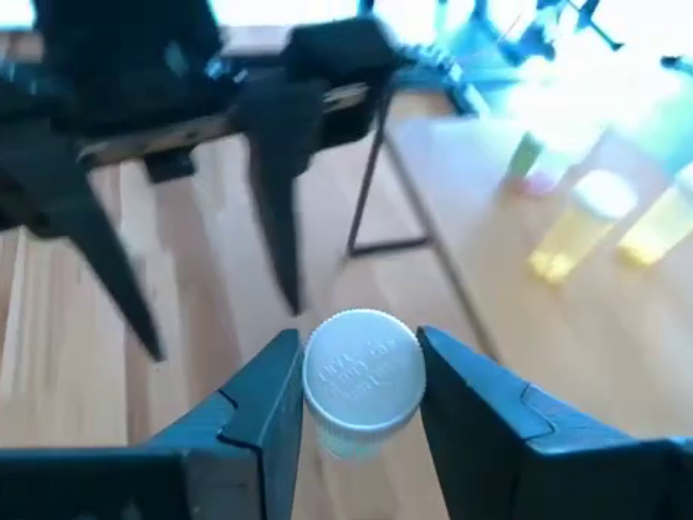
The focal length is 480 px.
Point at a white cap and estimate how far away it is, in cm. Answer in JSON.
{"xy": [605, 193], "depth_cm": 23.3}
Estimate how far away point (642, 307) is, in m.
0.280
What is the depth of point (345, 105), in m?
0.204
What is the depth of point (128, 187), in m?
0.477
